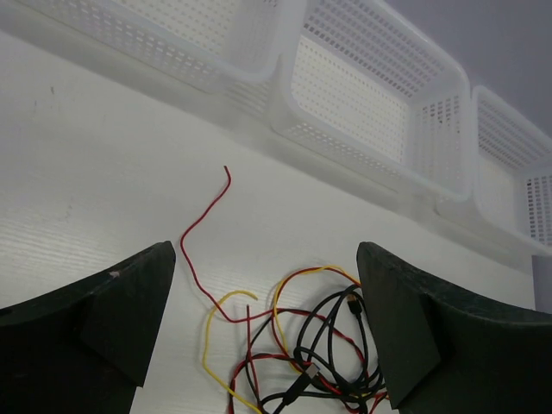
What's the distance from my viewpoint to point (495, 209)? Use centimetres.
72.2 cm
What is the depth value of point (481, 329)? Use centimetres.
6.1 cm
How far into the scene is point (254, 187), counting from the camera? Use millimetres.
446 mm
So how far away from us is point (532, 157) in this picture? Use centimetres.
73.8 cm
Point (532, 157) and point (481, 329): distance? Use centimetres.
86.8 cm
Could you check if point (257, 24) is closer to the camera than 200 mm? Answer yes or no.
no
